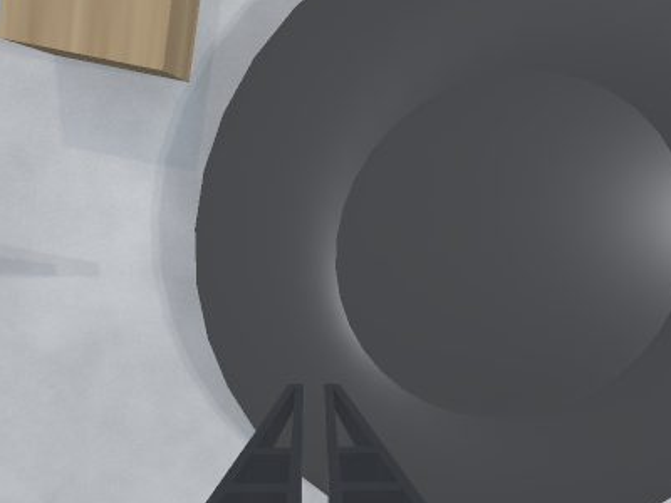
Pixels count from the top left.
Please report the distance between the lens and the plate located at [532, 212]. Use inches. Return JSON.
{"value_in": 7.0}

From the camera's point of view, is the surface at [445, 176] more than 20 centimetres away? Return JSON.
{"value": false}

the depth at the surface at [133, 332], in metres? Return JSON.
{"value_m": 0.185}

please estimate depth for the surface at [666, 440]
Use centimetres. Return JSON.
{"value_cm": 19.0}

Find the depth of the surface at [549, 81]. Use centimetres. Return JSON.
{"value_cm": 16.8}

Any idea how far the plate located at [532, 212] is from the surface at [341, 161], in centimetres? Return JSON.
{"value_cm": 6.8}

